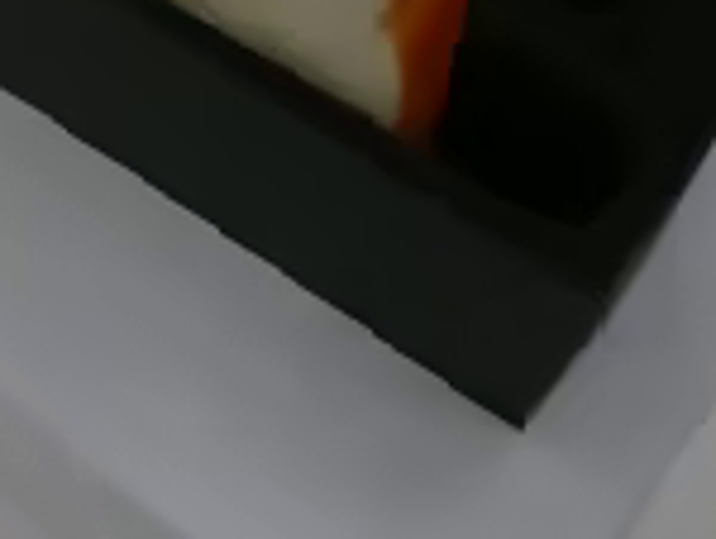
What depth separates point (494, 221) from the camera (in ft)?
0.91

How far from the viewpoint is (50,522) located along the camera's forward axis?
1.369ft

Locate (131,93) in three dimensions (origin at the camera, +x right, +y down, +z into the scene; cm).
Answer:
(-5.0, -3.9, 31.5)

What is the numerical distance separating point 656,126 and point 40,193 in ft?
0.47

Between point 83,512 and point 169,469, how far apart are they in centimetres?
6.2

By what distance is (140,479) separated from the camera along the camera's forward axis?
31.9 centimetres

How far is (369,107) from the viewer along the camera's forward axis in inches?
11.18

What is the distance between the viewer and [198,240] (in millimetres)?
341

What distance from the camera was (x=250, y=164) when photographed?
310 millimetres

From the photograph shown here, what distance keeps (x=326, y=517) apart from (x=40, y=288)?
84 millimetres

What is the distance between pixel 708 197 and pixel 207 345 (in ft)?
0.41

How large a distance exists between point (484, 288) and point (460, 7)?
2.23 inches

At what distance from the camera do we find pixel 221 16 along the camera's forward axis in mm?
286

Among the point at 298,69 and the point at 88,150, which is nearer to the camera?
the point at 298,69

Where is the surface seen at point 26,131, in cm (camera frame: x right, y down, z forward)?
(-8.0, -3.4, 34.6)

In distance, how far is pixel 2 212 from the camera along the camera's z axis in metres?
0.34

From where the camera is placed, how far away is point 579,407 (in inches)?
13.21

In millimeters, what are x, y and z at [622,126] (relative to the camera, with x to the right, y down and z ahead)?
(51, -28, 288)

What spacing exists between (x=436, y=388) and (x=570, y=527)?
4.2 cm
